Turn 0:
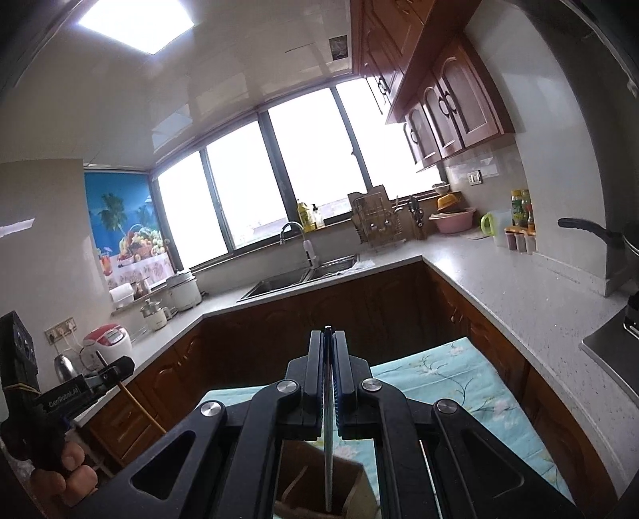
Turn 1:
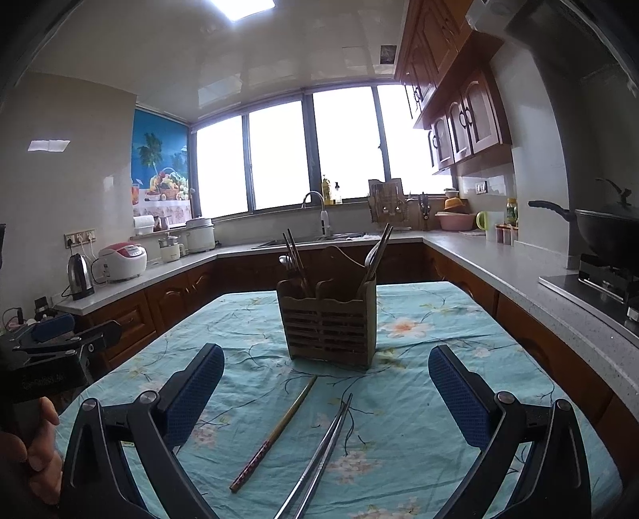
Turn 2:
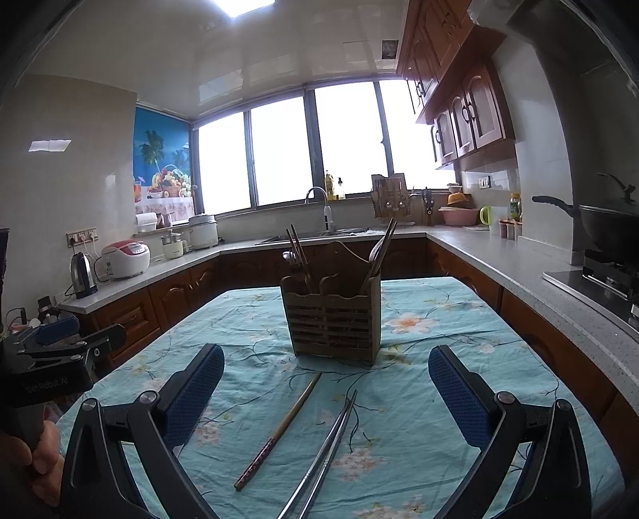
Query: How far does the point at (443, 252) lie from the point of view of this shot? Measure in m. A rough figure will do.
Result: 1.0m.
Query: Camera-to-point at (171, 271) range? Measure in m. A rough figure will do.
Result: 1.1m.
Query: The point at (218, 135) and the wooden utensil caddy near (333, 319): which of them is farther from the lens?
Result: The point at (218, 135).
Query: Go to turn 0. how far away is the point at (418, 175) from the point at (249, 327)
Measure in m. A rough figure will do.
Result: 1.6m.
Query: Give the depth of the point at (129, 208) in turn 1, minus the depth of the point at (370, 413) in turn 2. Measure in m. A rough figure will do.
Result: 1.0m.
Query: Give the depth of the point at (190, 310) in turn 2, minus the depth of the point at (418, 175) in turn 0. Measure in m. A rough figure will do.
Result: -0.4m.
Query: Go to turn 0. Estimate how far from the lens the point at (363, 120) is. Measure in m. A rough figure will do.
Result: 1.6m.
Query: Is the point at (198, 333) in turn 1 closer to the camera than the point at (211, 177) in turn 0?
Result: Yes.
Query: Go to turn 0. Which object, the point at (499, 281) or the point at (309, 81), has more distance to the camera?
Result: The point at (309, 81).
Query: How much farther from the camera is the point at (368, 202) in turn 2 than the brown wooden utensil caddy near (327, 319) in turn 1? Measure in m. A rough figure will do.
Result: 1.5m.
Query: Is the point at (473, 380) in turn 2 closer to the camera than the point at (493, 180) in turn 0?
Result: Yes.
